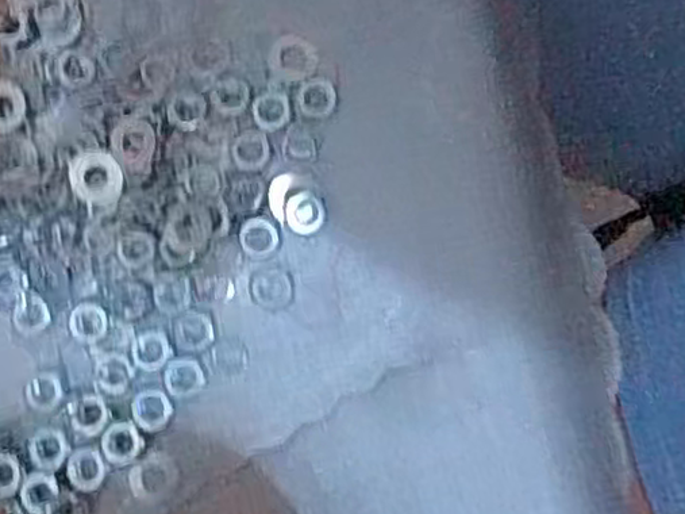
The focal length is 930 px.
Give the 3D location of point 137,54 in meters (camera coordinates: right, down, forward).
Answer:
(-0.068, -0.067, 0.301)

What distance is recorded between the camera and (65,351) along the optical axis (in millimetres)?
298

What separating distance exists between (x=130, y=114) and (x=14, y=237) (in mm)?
54

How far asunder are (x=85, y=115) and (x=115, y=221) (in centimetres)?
3.6

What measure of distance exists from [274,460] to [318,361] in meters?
0.033

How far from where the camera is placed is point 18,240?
297 millimetres

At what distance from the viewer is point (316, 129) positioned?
29.5 cm

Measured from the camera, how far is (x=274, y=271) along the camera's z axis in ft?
0.961

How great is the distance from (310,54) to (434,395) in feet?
0.376

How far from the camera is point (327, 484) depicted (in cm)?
29.2

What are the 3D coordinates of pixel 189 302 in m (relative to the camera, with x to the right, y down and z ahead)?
(-0.048, 0.014, 0.295)

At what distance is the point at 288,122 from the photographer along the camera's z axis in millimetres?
295

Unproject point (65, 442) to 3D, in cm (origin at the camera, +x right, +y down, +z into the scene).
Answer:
(-8.7, 5.8, 29.6)

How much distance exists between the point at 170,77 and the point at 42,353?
3.84 inches

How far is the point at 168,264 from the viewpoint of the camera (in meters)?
0.295

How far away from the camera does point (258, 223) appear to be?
293 mm

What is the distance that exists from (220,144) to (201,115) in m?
0.011

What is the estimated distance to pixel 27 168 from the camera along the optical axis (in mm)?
298
